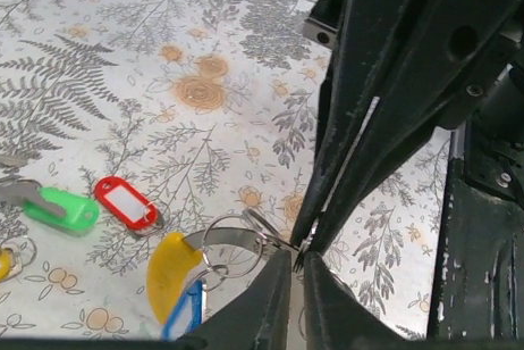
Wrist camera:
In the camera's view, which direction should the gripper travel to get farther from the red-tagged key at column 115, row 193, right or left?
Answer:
Right
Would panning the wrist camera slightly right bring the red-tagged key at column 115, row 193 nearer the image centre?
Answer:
No
